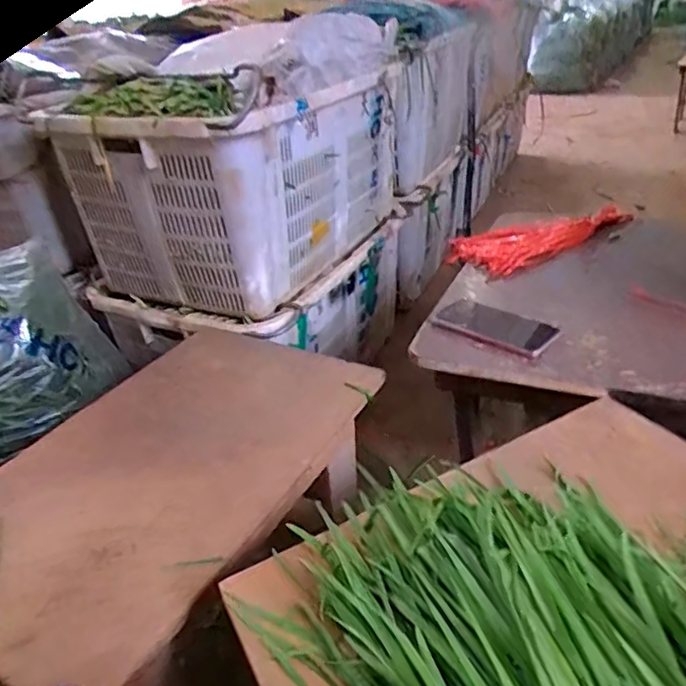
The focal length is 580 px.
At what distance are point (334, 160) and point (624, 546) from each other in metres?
0.891

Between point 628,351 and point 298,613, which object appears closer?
point 298,613

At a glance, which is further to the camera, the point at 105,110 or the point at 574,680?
the point at 105,110

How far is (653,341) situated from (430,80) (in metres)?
1.136

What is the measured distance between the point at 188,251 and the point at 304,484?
0.553 meters

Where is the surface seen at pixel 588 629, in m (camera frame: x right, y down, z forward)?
(0.166, 0.193, 0.392)

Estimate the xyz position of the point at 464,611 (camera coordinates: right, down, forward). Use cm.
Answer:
(8.6, 18.9, 40.8)

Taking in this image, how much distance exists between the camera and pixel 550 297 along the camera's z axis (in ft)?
2.907

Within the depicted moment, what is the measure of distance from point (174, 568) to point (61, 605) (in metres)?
0.104

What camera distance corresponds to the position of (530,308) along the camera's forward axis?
2.823 ft

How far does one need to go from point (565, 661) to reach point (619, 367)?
1.420ft

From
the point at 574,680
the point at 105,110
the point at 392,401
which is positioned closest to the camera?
the point at 574,680

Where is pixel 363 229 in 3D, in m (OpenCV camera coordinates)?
(0.047, -0.260, 1.331)

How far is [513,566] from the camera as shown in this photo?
415mm

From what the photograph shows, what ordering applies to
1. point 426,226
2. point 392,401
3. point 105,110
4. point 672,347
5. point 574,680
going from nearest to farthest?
point 574,680
point 672,347
point 105,110
point 392,401
point 426,226

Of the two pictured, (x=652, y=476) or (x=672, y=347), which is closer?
(x=652, y=476)

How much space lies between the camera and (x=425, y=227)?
5.594ft

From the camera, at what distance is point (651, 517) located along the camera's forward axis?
1.762 ft

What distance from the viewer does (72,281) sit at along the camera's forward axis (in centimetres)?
124.7

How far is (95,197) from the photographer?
113.4cm

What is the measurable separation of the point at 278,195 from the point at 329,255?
0.223 m

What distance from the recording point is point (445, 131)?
6.071 ft

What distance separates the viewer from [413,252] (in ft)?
5.530
